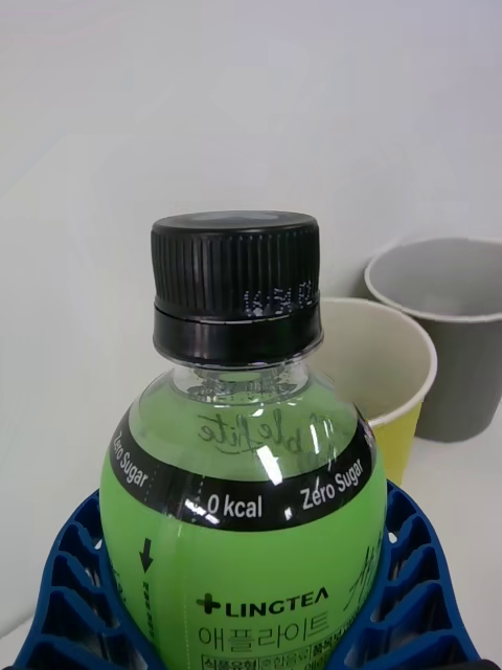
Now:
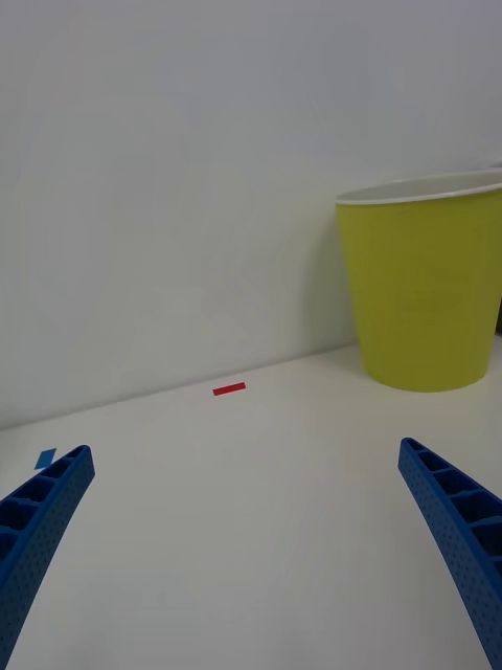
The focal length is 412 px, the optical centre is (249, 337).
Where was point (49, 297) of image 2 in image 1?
out of view
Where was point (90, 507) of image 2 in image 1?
out of view
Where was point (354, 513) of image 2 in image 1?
out of view
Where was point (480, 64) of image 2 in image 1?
[349, 172]
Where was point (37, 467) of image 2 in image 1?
out of view
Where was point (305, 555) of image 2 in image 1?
out of view
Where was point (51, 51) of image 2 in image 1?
out of view
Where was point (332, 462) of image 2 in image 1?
out of view
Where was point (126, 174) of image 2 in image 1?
out of view
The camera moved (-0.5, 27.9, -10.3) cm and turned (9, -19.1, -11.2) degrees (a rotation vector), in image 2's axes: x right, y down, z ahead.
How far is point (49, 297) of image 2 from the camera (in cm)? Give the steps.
Match in image 1: out of view, so can't triangulate
Depth: about 52.9 cm
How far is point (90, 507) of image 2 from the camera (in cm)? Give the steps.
Match in image 1: out of view, so can't triangulate
Depth: about 41.2 cm
